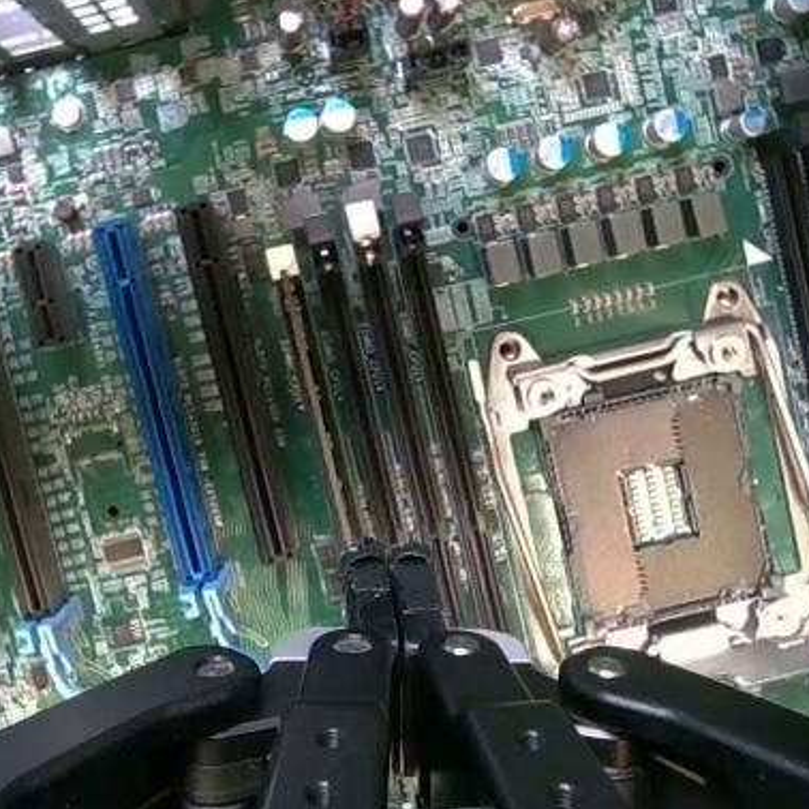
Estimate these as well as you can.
Find the true width of the bare processor socket. In cm, please. Leave out the unit.
7.6
Report the point-to-point distance between the motherboard at (x=131, y=461) and the bare processor socket at (x=651, y=506). In cm, please. Leave out the unit.
13.3
Distance of the bare processor socket from the lens? In cm, please. Leave out the unit.
21.4
